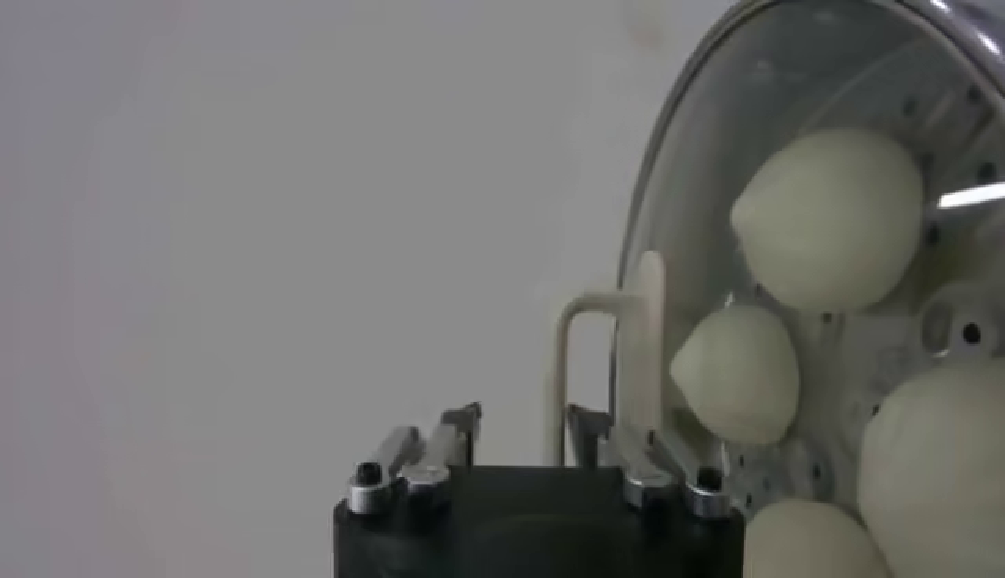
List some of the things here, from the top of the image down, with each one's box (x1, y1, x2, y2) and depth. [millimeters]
white steamed bun: [730, 129, 923, 313], 181 mm
white steamed bun: [669, 305, 799, 444], 244 mm
white steamed bun: [859, 360, 1005, 578], 130 mm

